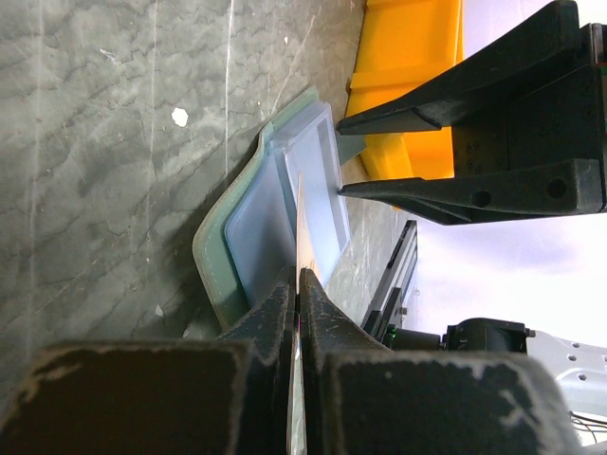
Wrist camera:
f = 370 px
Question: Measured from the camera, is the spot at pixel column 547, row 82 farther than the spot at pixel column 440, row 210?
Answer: No

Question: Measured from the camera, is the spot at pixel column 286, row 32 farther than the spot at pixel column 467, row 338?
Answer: No

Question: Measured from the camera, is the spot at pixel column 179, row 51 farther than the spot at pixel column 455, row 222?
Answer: No

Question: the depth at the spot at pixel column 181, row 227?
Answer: 13.5 centimeters

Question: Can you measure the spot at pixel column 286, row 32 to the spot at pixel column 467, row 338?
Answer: 34.0 centimeters

